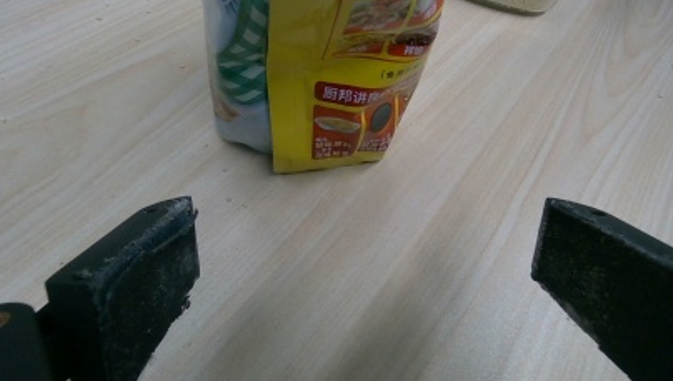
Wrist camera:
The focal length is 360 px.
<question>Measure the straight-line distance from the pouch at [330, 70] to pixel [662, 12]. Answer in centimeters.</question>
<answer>Approximately 26.9 centimetres.</answer>
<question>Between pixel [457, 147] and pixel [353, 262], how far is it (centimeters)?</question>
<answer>~7.4 centimetres</answer>
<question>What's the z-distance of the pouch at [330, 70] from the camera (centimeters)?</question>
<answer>It's about 10.3 centimetres away.</answer>
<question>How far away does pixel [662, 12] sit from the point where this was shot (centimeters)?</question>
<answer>It's 23.9 centimetres away.</answer>
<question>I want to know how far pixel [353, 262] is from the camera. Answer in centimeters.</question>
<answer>Roughly 13.3 centimetres from the viewpoint.</answer>
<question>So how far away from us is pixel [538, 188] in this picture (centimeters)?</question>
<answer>The depth is 15.8 centimetres.</answer>
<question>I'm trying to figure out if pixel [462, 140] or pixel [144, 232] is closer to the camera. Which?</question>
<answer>Pixel [144, 232], I think.</answer>
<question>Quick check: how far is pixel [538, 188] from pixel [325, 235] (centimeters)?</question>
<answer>My estimate is 9.6 centimetres.</answer>
